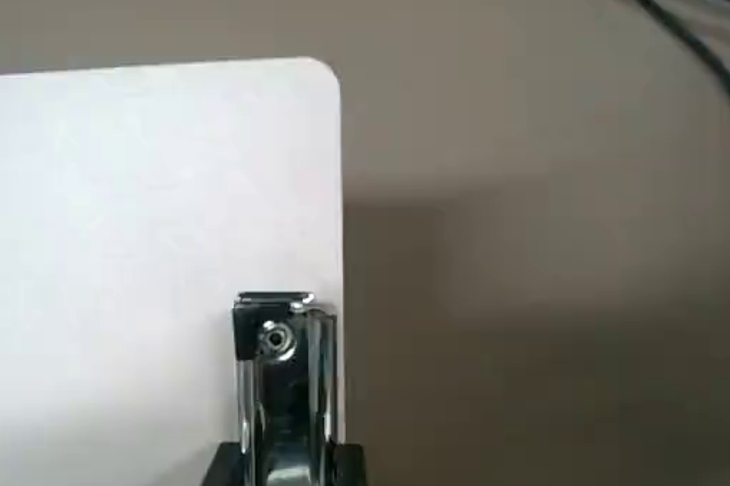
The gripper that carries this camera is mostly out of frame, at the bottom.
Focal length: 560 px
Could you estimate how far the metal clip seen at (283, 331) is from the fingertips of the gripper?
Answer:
43 mm in a straight line.
